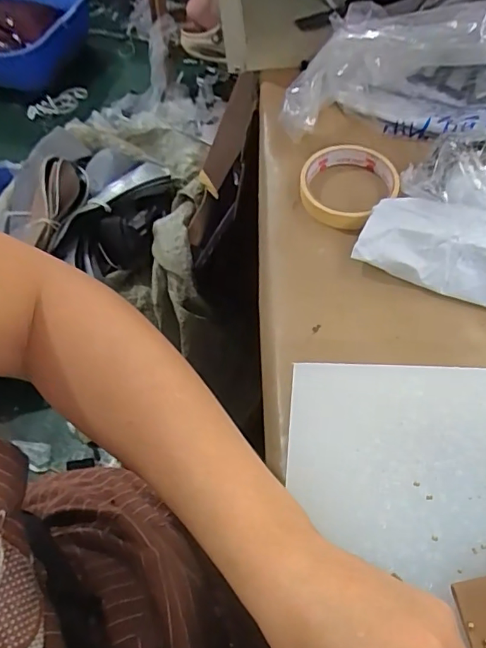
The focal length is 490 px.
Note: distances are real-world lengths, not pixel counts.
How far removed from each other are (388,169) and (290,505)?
1.171 feet

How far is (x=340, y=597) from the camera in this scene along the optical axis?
175mm

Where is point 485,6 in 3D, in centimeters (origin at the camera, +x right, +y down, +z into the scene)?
(16.5, -20.4, 36.3)

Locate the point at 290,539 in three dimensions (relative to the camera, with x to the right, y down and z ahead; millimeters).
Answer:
(22, 99, 206)

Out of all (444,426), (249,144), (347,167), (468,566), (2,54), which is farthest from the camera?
(2,54)

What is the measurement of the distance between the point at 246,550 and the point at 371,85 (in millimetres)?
484

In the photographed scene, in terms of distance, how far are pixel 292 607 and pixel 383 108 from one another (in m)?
0.488

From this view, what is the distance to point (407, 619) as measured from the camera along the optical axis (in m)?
0.162

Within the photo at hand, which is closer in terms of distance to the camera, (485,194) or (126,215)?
(485,194)

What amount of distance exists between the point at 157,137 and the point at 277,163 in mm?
611

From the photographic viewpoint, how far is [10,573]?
25.6 centimetres

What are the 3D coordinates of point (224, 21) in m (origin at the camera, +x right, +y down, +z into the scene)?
(-0.009, -0.280, 0.565)

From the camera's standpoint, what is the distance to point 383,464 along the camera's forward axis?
10.74 inches

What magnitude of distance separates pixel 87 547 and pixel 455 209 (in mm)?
378

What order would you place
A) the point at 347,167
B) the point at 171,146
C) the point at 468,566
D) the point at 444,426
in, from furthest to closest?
the point at 171,146 > the point at 347,167 > the point at 444,426 > the point at 468,566

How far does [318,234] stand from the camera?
442mm

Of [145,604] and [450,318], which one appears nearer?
[145,604]

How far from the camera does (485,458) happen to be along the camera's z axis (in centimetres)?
26.5

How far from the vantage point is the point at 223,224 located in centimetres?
70.1

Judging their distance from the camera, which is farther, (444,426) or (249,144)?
(249,144)

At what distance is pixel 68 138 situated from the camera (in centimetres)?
93.9

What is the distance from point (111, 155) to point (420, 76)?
20.93 inches

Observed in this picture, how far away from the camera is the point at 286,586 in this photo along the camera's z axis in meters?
0.184
